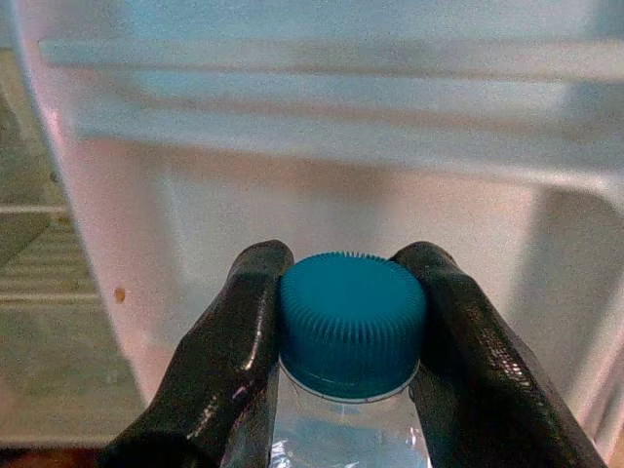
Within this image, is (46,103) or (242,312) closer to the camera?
(242,312)

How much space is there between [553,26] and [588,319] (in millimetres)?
145

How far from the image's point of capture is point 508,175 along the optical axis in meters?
0.188

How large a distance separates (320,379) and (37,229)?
0.918 metres

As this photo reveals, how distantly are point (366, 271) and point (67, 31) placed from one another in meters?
0.266

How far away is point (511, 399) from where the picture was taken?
57 millimetres

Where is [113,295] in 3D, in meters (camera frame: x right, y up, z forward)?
(-0.166, -0.054, 0.329)

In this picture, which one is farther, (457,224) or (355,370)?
(457,224)

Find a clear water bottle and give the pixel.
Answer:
(353, 327)

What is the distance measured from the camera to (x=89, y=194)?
0.287 meters

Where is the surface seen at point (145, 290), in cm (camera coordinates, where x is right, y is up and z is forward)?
(-14.9, -5.3, 35.3)

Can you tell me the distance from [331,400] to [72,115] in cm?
26.3

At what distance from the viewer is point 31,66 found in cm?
23.2

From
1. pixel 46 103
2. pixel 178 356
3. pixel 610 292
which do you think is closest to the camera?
pixel 178 356

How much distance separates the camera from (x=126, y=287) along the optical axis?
1.103ft

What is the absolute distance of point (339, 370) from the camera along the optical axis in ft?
0.227

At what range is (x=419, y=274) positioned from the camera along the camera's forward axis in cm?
8.0

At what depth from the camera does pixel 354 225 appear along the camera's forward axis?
0.278 metres
